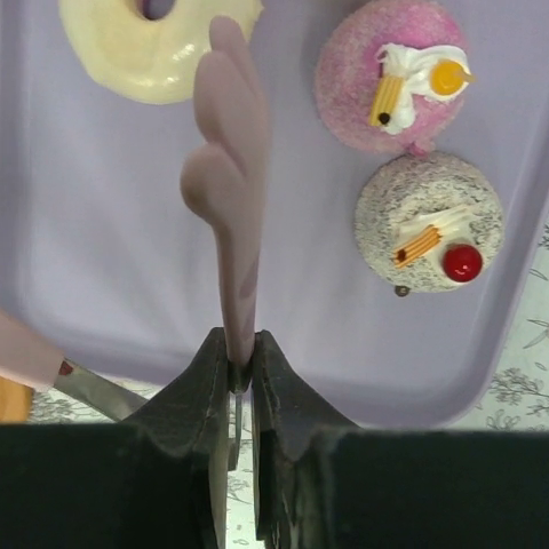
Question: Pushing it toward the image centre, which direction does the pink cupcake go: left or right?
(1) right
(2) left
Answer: (2) left

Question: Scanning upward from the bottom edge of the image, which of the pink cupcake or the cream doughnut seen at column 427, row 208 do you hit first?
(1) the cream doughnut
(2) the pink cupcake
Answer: (1) the cream doughnut

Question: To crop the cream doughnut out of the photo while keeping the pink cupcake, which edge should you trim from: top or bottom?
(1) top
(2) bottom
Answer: (2) bottom

